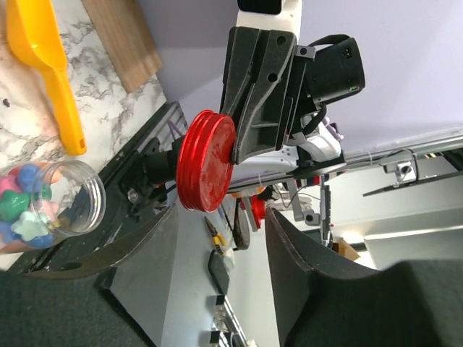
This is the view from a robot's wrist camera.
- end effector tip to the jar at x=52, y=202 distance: 168 millimeters
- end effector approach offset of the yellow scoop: 249 millimeters
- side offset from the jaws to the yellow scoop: 223 millimeters to the left
